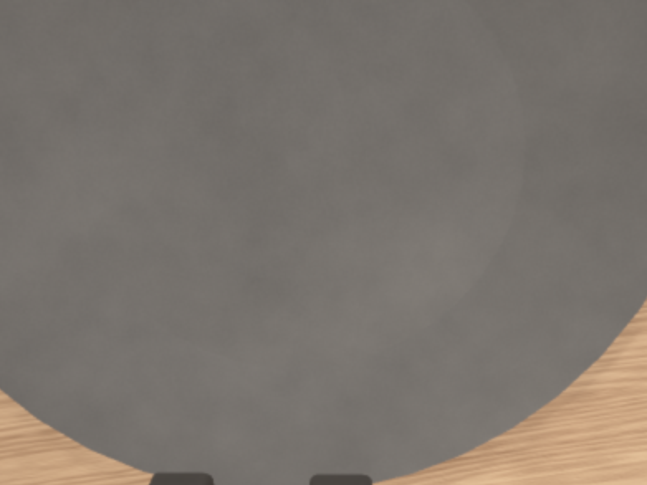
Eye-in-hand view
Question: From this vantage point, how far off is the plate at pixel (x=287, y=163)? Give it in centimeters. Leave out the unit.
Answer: 20.5

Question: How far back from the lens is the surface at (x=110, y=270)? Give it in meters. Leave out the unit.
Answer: 0.215

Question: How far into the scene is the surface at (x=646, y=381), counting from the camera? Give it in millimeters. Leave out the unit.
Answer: 265

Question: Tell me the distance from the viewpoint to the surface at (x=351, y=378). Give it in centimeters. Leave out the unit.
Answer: 24.2

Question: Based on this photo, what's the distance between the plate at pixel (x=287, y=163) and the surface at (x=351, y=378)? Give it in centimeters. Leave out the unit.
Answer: 8.5

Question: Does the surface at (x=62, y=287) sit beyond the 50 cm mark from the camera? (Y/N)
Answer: N

